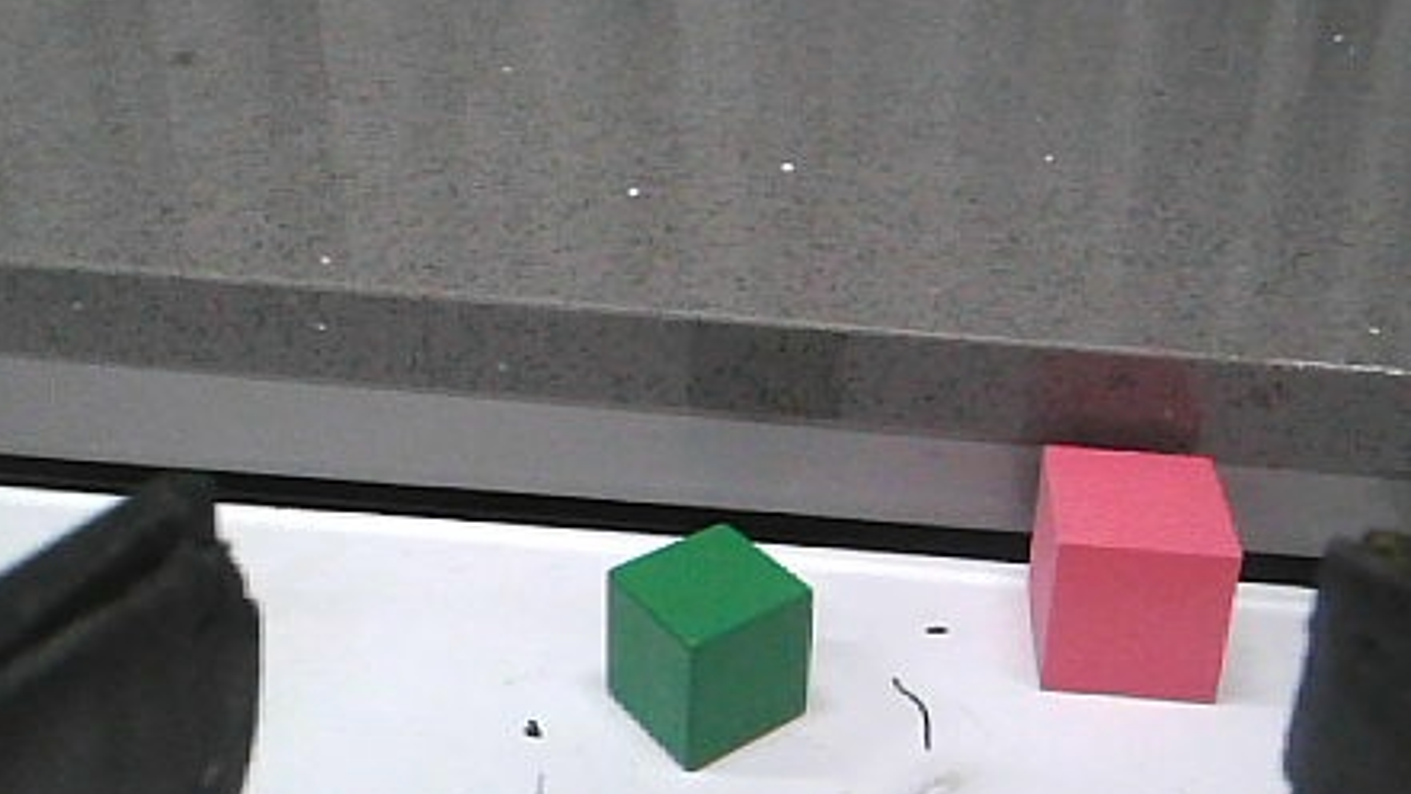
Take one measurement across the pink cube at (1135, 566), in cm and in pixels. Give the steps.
Physical size ≈ 8.1 cm
Edge pixels: (1125, 692), (1145, 452)
Size in the image = √((1145 − 1125)² + (692 − 452)²) = 241 px
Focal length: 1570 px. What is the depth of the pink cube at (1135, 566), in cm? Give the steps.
Distance from the camera = focal length × physical size ÷ size in the image = 1570 × 8.1 ÷ 241 = 52.8 cm
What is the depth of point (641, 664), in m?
0.493
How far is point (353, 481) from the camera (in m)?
0.611
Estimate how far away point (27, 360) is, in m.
0.593
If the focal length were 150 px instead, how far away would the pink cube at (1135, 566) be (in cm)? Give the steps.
Distance from the camera = focal length × physical size ÷ size in the image = 150 × 8.1 ÷ 241 = 5.0 cm
